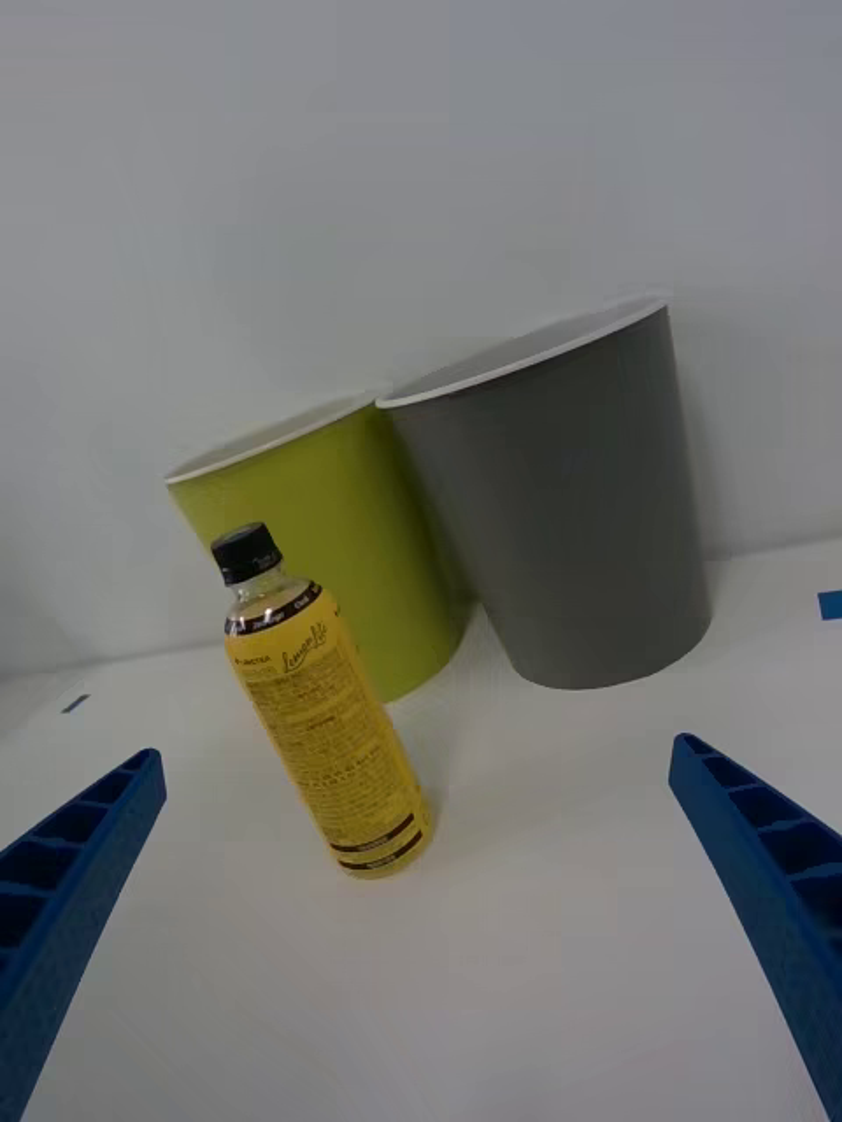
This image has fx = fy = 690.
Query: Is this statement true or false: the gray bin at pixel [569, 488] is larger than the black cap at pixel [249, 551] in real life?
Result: true
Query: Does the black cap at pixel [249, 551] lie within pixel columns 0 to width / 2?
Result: yes
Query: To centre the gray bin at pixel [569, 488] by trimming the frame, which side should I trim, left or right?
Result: left
